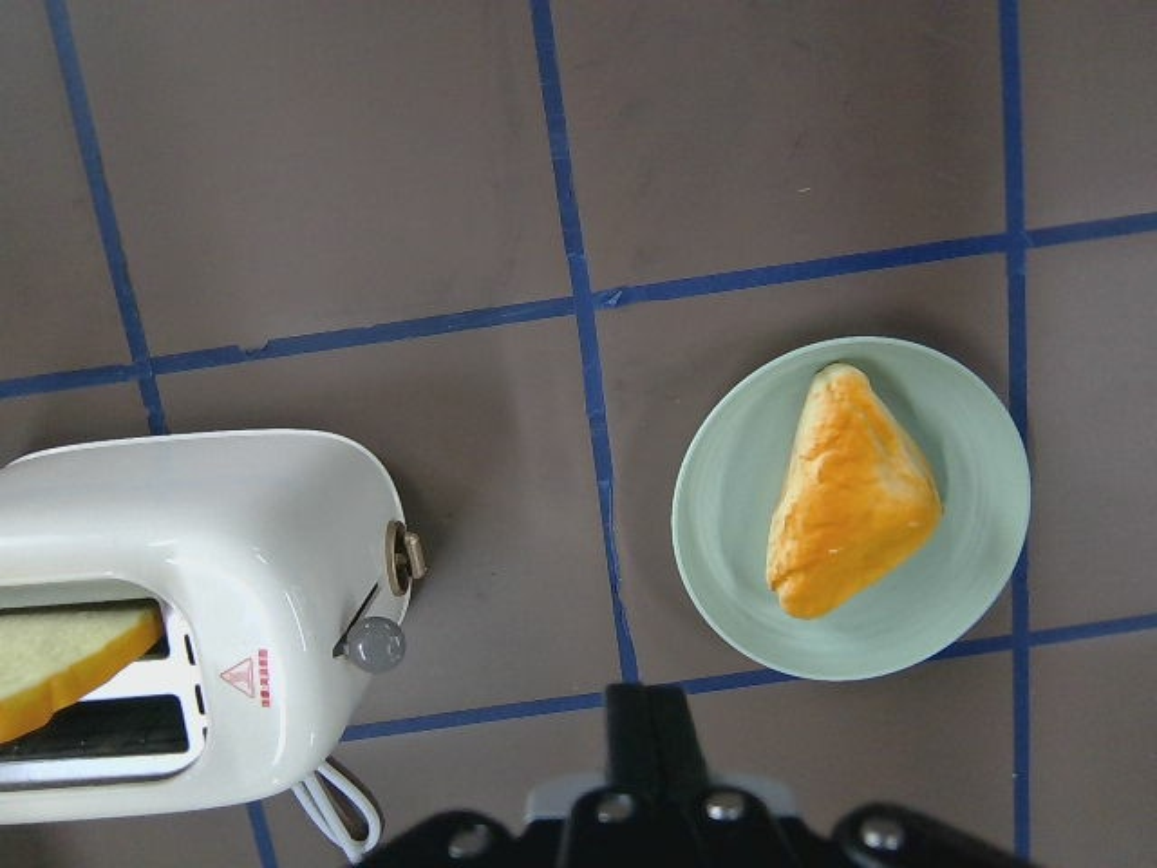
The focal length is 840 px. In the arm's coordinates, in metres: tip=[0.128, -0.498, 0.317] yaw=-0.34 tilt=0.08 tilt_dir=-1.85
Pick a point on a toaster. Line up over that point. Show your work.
Toaster: pixel (272, 550)
Where the gripper would land: (602, 441)
Error right in the picture ~ -0.136 m
Error up in the picture ~ -0.015 m
Picture right, in the arm's axes = (cos(yaw), sin(yaw)) = (cos(-0.34), sin(-0.34)) = (0.943, -0.333)
Picture up, in the arm's axes = (-sin(yaw), cos(yaw)) = (0.333, 0.943)
Move = error right * picture right + error up * picture up = -0.136 * (0.943, -0.333) + (-0.015) * (0.333, 0.943) = (-0.133, 0.031) m
New position = tip + move = (0.128, -0.498) + (-0.133, 0.031) = (-0.005, -0.467) m
Length of the move = sqrt((-0.133)**2 + 0.031**2) = 0.137 m
Lined up already (within 0.02 m)? 0.137 >= 0.02, so no
